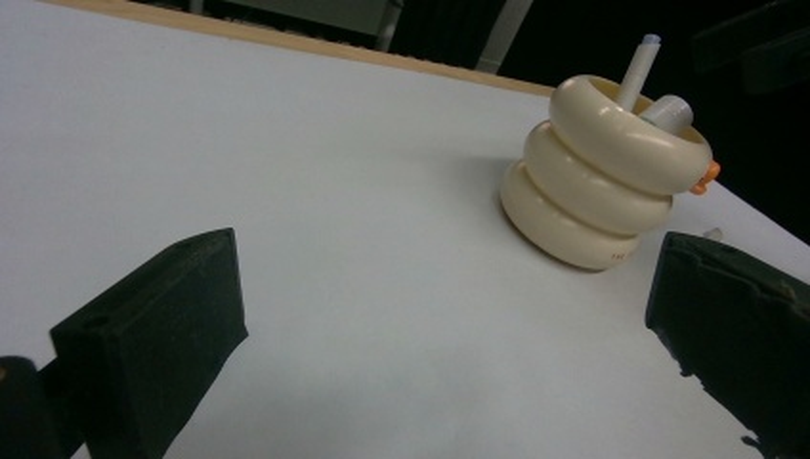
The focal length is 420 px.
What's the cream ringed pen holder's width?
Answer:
0.098 m
